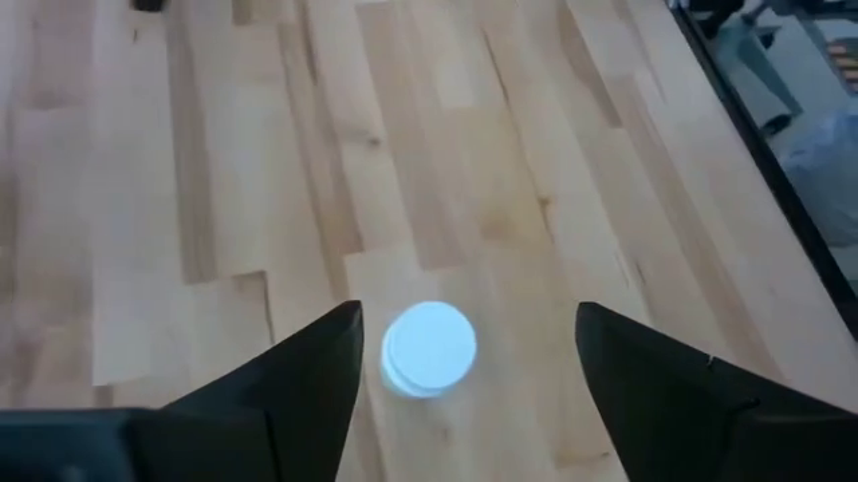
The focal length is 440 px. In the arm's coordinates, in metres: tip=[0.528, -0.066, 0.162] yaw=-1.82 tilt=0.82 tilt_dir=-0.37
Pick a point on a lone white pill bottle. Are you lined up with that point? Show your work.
Lone white pill bottle: at (429, 350)
Going straight down, the gripper lands at: (435, 371)
Gap right in the picture: about -0.003 m
Gap up in the picture: about 0.008 m
Picture right, in the arm's axes = (cos(yaw), sin(yaw)) = (cos(-1.82), sin(-1.82)) = (-0.247, -0.969)
Picture up, in the arm's axes = (-sin(yaw), cos(yaw)) = (0.969, -0.247)
Move = gap right * picture right + gap up * picture up = -0.003 * (-0.247, -0.969) + 0.008 * (0.969, -0.247) = (0.008, 0.001) m
New position = tip + move = (0.528, -0.066) + (0.008, 0.001) = (0.536, -0.065) m
Distance to move = sqrt(0.008^2 + 0.001^2) = 0.008 m
Lined up (within 0.02 m)? 0.008 < 0.02, so yes
